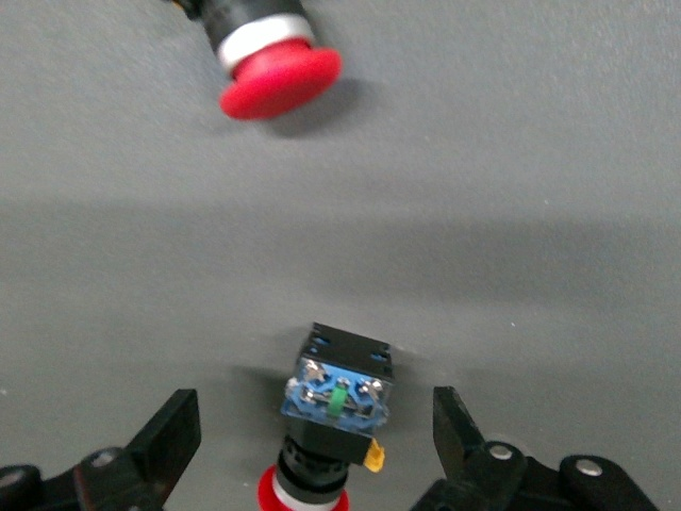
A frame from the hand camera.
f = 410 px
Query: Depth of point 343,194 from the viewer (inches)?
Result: Around 6.0 inches.
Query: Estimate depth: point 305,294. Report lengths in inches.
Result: The depth is 6.5 inches.
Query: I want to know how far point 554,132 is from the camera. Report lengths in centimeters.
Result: Estimated at 14.1 centimeters.
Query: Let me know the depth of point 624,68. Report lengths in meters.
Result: I'd estimate 0.134 meters.
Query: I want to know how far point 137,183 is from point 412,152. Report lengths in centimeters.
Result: Around 10.4 centimeters, point to point.
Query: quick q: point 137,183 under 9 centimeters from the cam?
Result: Nope.
